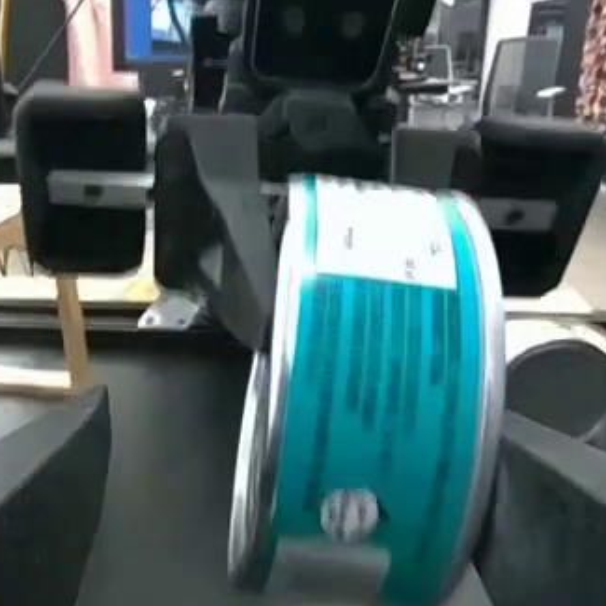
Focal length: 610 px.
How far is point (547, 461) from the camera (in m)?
0.074
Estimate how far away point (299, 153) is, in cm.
19.3
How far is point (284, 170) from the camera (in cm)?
19.6
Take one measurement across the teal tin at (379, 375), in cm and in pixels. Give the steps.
Real size ≈ 5.6 cm
Endpoints: (352, 542), (411, 189)
Size in pixels = sqrt((411 - 352)^2 + (542 - 189)^2) = 358 px
